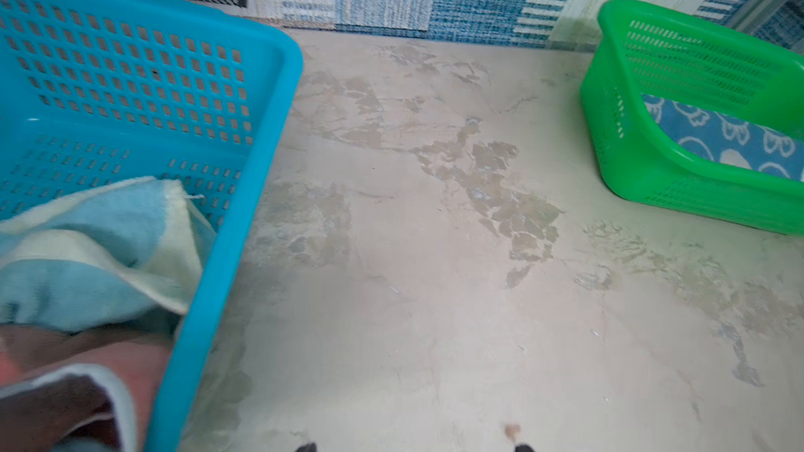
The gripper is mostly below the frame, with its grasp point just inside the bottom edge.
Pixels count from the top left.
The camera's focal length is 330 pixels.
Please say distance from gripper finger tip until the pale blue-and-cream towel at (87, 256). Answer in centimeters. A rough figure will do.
22 centimeters.
